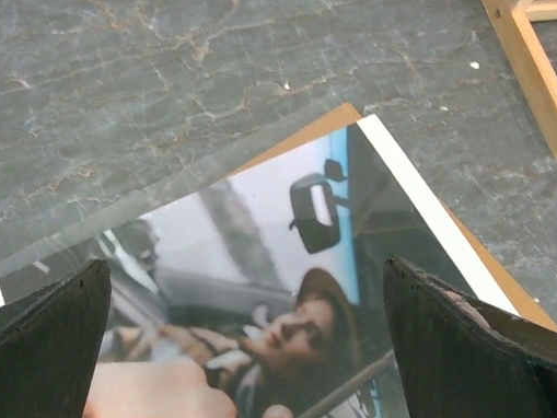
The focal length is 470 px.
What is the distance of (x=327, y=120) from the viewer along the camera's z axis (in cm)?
35.4

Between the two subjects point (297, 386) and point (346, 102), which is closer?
point (297, 386)

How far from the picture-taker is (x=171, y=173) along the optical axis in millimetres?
329

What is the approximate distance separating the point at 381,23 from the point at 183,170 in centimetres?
21.4

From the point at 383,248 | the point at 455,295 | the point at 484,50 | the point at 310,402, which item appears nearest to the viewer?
the point at 455,295

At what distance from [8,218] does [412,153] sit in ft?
0.94

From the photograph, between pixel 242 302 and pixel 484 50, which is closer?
pixel 242 302

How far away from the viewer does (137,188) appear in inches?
12.66

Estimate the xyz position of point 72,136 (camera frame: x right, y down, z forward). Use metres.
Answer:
(-0.148, -0.052, 0.332)

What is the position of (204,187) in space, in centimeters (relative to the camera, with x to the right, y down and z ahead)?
(-5.2, -1.5, 32.7)

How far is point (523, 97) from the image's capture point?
0.39 m

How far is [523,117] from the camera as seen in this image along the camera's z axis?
378mm

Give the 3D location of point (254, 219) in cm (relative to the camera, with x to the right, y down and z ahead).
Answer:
(-1.7, 0.7, 31.8)

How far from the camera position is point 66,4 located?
38.1cm

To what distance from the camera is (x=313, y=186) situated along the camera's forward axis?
332 millimetres

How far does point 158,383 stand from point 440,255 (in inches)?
7.73

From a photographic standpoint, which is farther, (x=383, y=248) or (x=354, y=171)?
(x=354, y=171)

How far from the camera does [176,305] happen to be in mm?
289

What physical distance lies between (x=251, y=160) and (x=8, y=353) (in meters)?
0.26

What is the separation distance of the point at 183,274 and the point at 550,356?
24.5cm

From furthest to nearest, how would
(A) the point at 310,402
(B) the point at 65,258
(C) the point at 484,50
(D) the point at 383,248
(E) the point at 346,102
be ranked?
(C) the point at 484,50, (E) the point at 346,102, (D) the point at 383,248, (B) the point at 65,258, (A) the point at 310,402

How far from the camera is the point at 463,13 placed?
417 millimetres

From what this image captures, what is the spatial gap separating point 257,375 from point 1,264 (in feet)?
0.58
